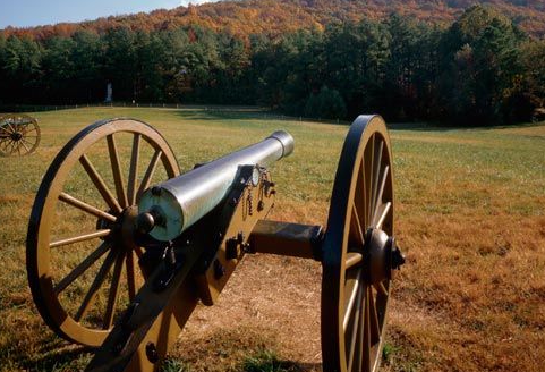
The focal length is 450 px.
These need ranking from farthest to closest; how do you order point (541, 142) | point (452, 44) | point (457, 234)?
1. point (452, 44)
2. point (541, 142)
3. point (457, 234)

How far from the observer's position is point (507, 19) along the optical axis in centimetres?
5364

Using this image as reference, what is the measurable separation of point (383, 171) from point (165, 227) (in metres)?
1.74

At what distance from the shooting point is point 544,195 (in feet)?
31.4

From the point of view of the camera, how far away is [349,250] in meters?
2.63

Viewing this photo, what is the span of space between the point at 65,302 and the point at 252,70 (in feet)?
241

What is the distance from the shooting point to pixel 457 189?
9893 millimetres

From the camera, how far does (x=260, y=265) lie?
5.39m

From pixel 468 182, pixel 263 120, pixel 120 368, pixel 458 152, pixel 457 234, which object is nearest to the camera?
pixel 120 368

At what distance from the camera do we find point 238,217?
2772 mm

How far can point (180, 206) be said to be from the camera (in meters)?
2.19

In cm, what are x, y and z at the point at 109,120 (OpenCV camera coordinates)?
(-117, -47, 317)

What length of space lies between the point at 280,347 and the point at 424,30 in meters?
64.3

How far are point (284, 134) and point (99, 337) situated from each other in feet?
8.17

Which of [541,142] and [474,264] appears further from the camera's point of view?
[541,142]

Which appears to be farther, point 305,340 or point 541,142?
point 541,142

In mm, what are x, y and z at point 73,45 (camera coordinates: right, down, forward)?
(-31799, -22301, 70624)

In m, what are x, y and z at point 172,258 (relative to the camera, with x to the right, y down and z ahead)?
(-0.55, 0.39, 2.42)

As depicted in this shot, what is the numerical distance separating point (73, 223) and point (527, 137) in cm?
3110

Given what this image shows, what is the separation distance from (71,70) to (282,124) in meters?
44.0

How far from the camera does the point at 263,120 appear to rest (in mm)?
42976

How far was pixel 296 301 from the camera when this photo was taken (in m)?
4.52

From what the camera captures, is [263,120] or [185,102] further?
[185,102]
